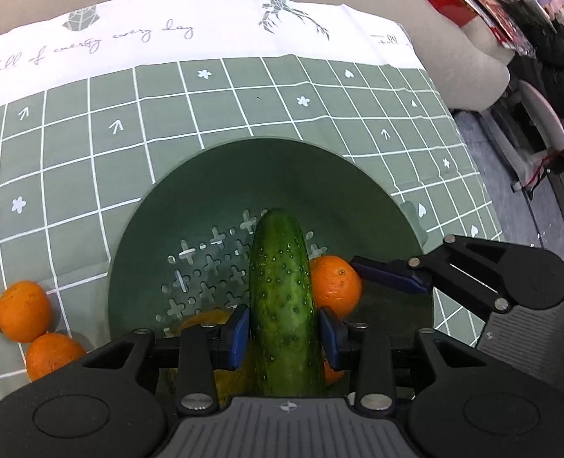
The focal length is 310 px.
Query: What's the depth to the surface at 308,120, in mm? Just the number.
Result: 297
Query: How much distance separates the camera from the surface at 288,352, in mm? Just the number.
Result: 127
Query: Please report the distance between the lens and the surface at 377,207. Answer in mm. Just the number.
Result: 205
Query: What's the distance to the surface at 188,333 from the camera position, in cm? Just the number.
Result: 9.4
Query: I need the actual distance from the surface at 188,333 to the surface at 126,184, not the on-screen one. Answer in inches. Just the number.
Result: 6.5
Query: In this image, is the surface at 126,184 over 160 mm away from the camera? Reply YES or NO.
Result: YES.
